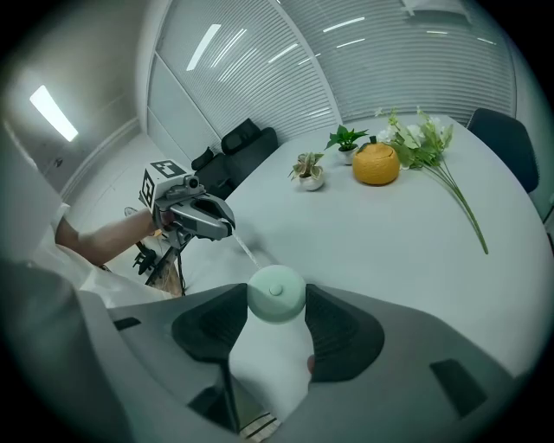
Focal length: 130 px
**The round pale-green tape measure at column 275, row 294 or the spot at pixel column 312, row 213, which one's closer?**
The round pale-green tape measure at column 275, row 294.

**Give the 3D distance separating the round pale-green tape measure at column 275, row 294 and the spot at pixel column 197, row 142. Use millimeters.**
1948mm.

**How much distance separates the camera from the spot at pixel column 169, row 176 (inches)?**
7.0in.

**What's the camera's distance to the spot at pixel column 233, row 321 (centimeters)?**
7.3cm.

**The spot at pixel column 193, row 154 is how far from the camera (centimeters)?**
165.7cm.

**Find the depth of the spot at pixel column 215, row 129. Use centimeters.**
109.8cm.

